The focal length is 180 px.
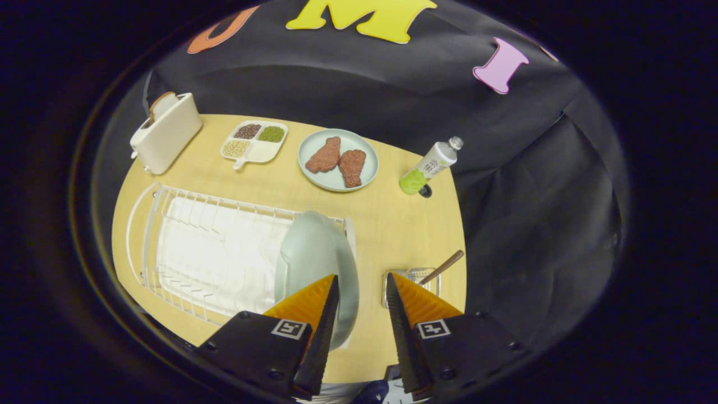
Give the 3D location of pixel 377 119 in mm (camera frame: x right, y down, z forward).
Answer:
(46, -338, 542)

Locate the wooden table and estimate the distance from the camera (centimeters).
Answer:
(392,224), 42.8 centimeters

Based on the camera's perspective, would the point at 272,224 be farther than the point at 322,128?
No

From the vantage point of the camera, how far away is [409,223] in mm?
448

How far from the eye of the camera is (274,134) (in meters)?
0.418

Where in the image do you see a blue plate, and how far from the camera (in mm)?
(368,168), 458 mm

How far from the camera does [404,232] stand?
430 millimetres

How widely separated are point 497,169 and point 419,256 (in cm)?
66.9

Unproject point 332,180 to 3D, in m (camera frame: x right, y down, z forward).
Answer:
(-0.073, -0.071, 0.418)

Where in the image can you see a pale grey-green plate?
[314, 255]

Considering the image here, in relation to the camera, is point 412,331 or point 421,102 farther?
point 421,102

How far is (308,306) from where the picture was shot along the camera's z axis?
93 mm

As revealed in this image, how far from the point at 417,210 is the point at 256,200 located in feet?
1.301

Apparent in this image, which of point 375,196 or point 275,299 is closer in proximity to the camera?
point 275,299

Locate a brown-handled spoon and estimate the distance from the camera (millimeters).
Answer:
(443,266), 272 millimeters

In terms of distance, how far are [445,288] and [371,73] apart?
70.1 cm

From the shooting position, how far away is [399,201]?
467 millimetres

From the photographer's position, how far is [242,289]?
0.787 feet

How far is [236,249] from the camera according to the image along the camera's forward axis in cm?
27.0

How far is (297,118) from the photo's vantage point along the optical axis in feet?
1.738

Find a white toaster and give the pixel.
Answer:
[165, 132]

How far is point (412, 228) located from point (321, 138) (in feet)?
1.219

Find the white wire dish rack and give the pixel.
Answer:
(185, 241)
